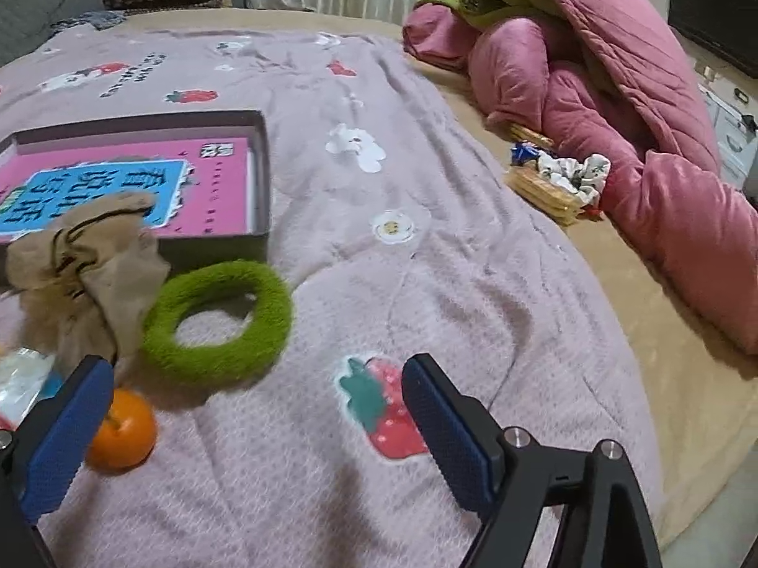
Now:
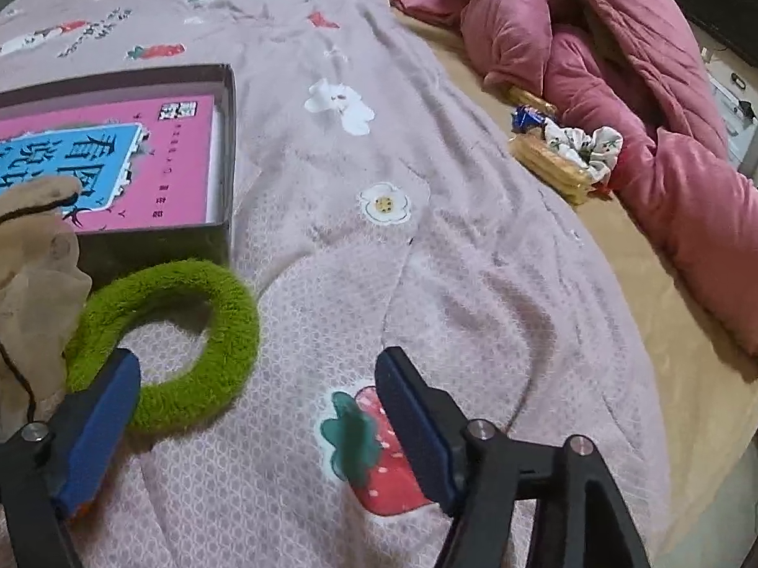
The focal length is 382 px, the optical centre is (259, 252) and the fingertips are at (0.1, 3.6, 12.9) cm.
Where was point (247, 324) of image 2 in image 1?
[284, 304]
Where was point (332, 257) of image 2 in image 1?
[349, 267]
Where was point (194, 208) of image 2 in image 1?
[237, 226]
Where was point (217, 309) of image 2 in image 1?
[260, 294]
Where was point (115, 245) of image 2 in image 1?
[175, 251]
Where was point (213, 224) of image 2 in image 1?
[256, 234]
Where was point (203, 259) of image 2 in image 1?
[249, 260]
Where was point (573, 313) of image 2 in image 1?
[554, 311]
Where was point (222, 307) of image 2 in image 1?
[265, 291]
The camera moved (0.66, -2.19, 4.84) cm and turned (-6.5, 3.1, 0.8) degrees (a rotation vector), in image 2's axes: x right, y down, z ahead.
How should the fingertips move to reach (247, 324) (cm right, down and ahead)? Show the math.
Same point in image 1: (284, 304)
Lens distortion: small
Without the rotation = (284, 304) rotated by (6.5, -3.1, -0.8) degrees = (264, 260)
Shift in y = 260 - 324 = -64 px
Pixels from centre = 260 - 252 = 8 px
Depth = (focal length × move down - pixels from centre × move ahead) / shift = (382 × (-2.19) - 8 × 4.84) / (-64) = (-836.58 - 38.72) / (-64) = -875.3 / (-64) = 13.7 cm
Right of the camera = (x - centre x) × depth / focal length = (247 - 259) × 13.7 / 382 = -0.4 cm
Down from the camera = (y - centre y) × depth / focal length = (324 - 252) × 13.7 / 382 = 2.6 cm
Offset = (right, down, depth) - fingertips = (-0.4, 2.6, 13.7) - (0.1, 3.6, 12.9) = (-0.5, -1.0, 0.8) cm
Between the fingers? maybe
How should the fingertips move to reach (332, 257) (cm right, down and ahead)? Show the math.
Same point in image 1: (349, 267)
Lens distortion: small
Without the rotation = (349, 267) rotated by (6.5, -3.1, -0.8) degrees = (327, 223)
Shift in y = 223 - 257 = -34 px
Pixels from centre = 223 - 252 = -29 px
Depth = (focal length × move down - pixels from centre × move ahead) / shift = (382 × (-2.19) - (-29) × 4.84) / (-34) = (-836.58 - (-140.36)) / (-34) = -696.22 / (-34) = 20.5 cm
Right of the camera = (x - centre x) × depth / focal length = (332 - 259) × 20.5 / 382 = 3.9 cm
Down from the camera = (y - centre y) × depth / focal length = (257 - 252) × 20.5 / 382 = 0.3 cm
Offset = (right, down, depth) - fingertips = (3.9, 0.3, 20.5) - (0.1, 3.6, 12.9) = (3.8, -3.3, 7.6) cm
Between the fingers? no
